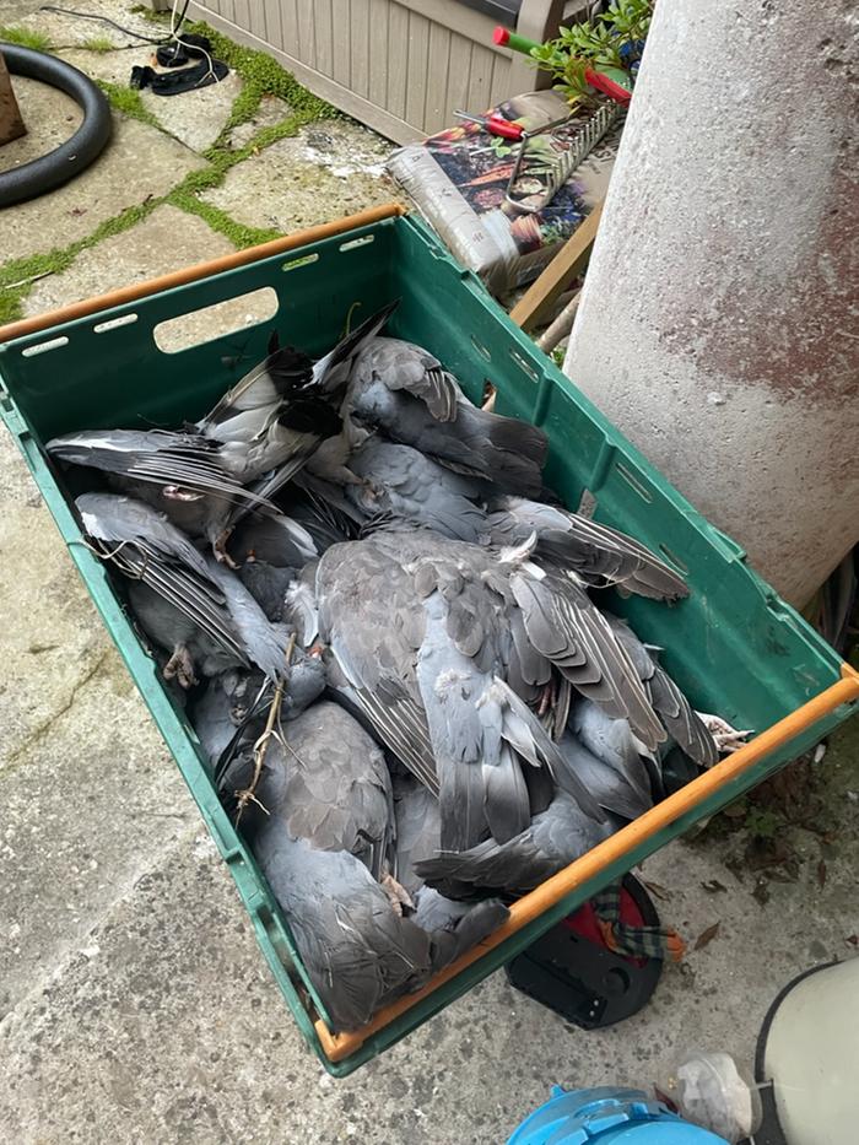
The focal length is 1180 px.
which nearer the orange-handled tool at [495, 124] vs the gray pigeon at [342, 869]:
the gray pigeon
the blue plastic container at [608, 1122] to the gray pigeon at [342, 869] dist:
28 cm
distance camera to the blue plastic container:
89 cm
